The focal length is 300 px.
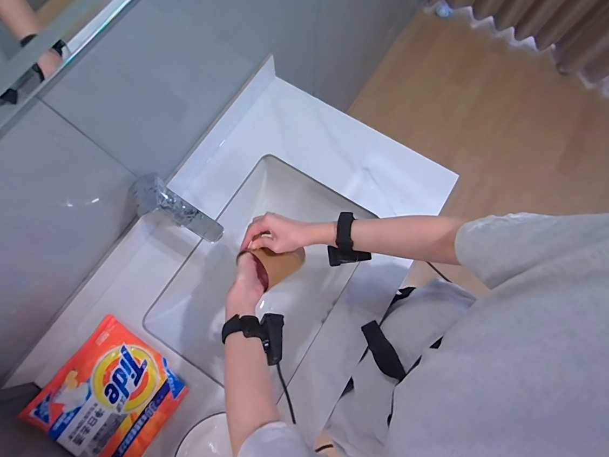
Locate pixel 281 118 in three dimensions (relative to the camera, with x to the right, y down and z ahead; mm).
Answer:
(-54, -259, 718)

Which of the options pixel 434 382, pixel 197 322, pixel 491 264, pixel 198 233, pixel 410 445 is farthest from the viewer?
pixel 197 322

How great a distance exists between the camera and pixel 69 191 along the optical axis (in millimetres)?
486

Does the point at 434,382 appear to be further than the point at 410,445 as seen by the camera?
Yes

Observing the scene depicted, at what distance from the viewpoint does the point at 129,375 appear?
21.94 inches

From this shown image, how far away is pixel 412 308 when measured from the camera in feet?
1.740

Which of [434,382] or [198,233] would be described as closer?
[434,382]

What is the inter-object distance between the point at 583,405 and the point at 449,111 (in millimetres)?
2068

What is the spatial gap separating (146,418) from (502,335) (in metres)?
0.585

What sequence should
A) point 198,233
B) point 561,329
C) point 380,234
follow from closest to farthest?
point 561,329 → point 380,234 → point 198,233

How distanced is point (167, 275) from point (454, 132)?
195.1 centimetres

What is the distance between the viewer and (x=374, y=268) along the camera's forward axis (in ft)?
2.044

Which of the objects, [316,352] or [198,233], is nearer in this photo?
[198,233]

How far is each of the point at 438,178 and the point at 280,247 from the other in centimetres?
40.9

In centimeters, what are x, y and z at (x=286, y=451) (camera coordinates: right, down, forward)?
(-1.6, 20.6, 28.2)

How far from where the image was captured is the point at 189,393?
0.555m

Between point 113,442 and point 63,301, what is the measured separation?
0.265 meters

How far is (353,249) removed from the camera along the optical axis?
0.494 metres

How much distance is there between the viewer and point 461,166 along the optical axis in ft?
6.743

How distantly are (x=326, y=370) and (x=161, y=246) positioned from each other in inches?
16.31

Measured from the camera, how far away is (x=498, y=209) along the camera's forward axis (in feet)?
6.770

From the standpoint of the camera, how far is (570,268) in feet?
0.806

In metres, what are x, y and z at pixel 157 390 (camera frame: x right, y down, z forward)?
(-0.266, 0.292, 0.550)
